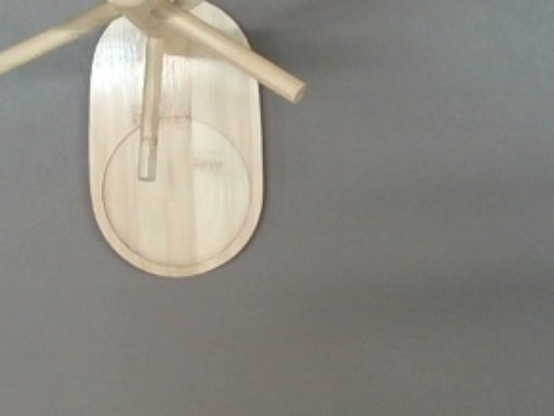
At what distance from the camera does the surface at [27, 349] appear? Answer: 61 centimetres
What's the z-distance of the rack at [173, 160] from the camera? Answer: 59 centimetres
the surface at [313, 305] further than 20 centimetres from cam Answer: yes
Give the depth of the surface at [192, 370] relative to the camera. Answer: 62 centimetres
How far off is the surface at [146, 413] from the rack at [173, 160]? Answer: 22 centimetres
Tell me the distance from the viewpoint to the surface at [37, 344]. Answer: 61 centimetres
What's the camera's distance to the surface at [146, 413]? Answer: 62 centimetres
